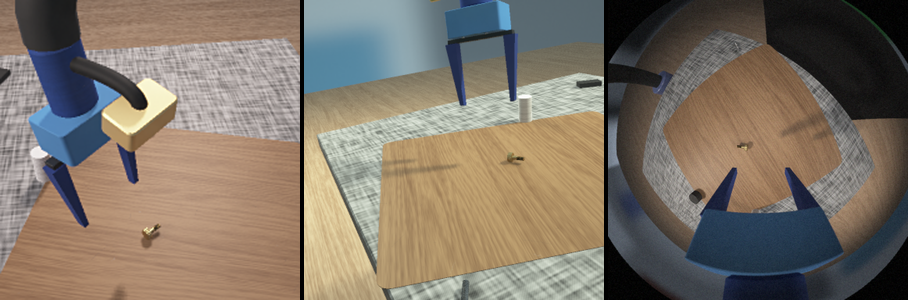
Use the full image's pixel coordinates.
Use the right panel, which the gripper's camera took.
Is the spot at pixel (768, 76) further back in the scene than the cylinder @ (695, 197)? no
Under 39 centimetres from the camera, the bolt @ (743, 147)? yes
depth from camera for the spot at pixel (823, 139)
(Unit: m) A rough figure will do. 0.22
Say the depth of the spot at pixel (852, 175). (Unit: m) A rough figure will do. 0.22
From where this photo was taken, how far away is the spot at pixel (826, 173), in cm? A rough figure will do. 23
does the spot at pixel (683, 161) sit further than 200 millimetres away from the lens yes
